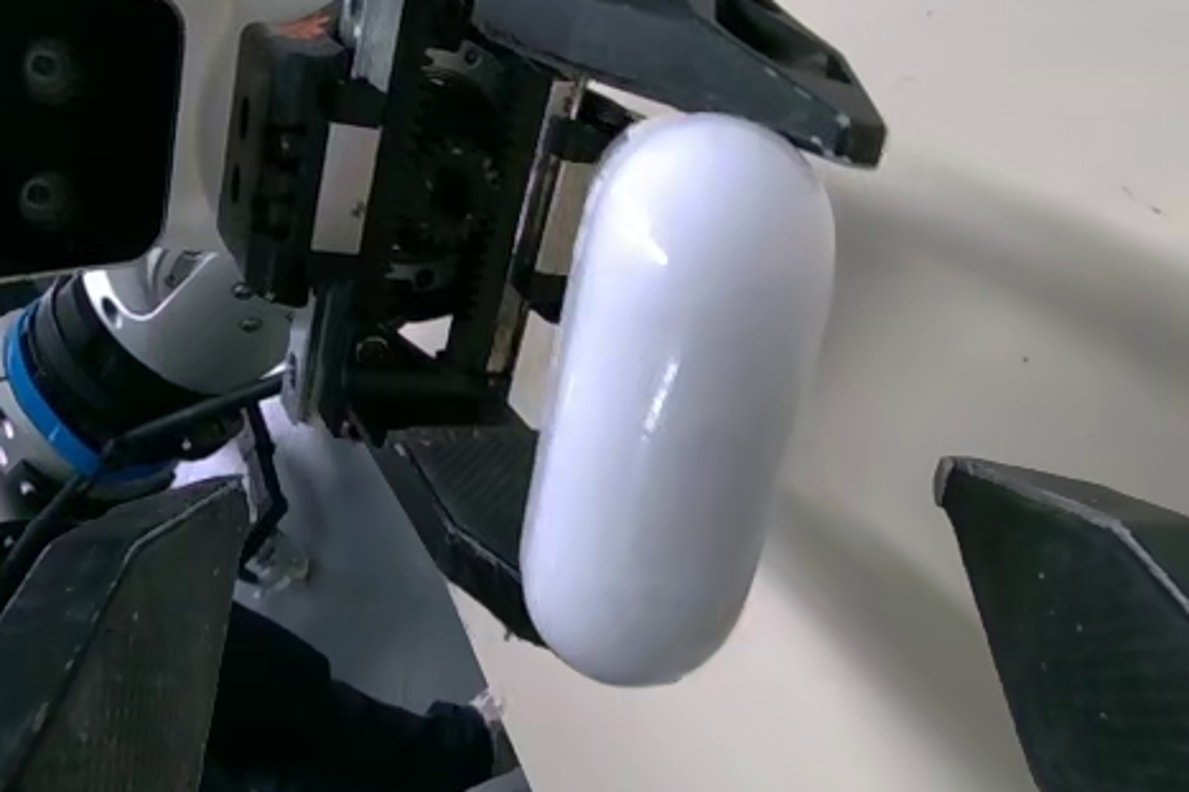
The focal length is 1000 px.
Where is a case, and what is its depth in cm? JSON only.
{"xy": [681, 385], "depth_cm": 7.7}
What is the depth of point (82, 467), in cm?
28.0
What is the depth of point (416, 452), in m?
0.145
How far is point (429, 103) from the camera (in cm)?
15.0
